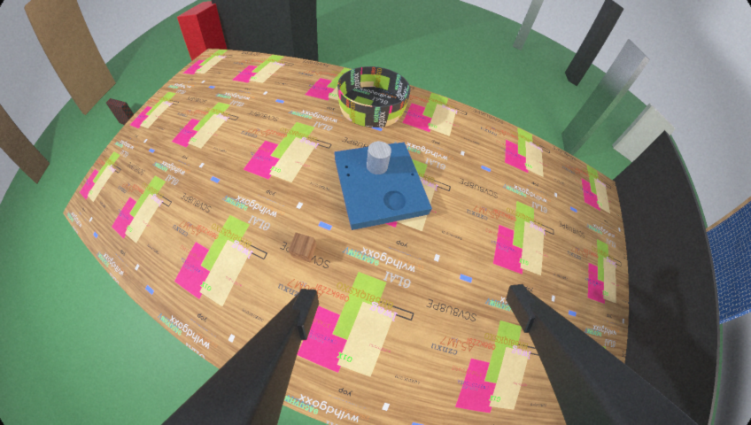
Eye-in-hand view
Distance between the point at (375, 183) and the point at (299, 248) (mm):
142
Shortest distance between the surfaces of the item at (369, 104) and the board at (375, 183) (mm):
54
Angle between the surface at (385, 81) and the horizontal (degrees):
84
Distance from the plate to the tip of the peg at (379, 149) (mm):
37
